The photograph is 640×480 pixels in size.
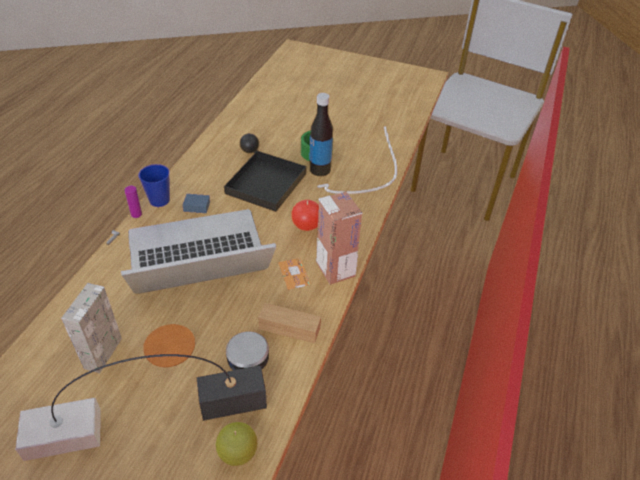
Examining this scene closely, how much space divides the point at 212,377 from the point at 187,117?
2.476 m

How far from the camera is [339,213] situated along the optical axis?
1217mm

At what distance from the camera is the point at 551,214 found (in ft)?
9.292

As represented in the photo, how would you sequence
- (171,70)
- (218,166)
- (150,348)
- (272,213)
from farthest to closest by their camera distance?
1. (171,70)
2. (218,166)
3. (272,213)
4. (150,348)

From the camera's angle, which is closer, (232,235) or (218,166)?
(232,235)

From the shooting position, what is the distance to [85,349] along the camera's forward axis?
3.636 feet

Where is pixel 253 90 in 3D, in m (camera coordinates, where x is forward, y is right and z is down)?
(1.920, -0.215, -0.484)

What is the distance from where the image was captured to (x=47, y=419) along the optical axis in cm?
104.0

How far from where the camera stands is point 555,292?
248.4 cm

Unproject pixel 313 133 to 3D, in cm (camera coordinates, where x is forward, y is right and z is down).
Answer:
(153.0, -1.7, -27.5)

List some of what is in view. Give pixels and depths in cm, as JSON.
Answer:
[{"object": "bottle", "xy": [321, 138], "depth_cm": 152.9}]

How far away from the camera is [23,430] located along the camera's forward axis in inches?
40.33

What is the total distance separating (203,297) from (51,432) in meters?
0.406

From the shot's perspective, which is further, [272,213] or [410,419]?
[410,419]

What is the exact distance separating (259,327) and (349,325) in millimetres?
1120

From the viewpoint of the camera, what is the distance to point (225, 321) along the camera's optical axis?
1.261 metres

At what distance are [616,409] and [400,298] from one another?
87.1 centimetres

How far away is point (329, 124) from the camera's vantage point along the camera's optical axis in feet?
4.983
